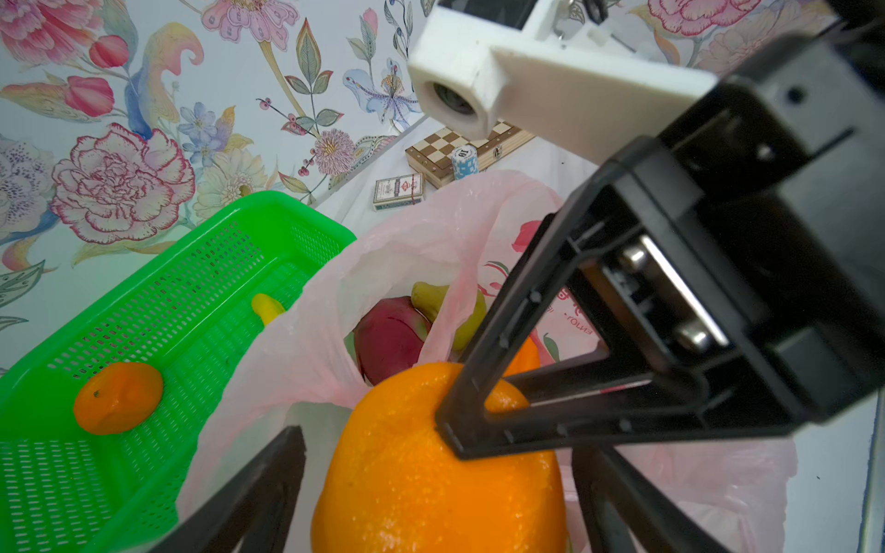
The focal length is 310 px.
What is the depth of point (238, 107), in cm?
47.3
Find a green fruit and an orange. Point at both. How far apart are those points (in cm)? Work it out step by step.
Green fruit: pixel (428, 294), depth ≈ 32.4 cm
Orange: pixel (118, 398), depth ≈ 34.8 cm
Difference in the image plane ≈ 36.7 cm
Depth difference = 34.8 − 32.4 = 2.4 cm
Distance = √(difference in the image plane² + depth difference²) = √(36.7² + 2.4²) = 36.8 cm
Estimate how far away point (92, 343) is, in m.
0.369
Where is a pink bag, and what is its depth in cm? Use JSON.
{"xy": [453, 240], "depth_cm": 19.0}
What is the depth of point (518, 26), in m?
0.090
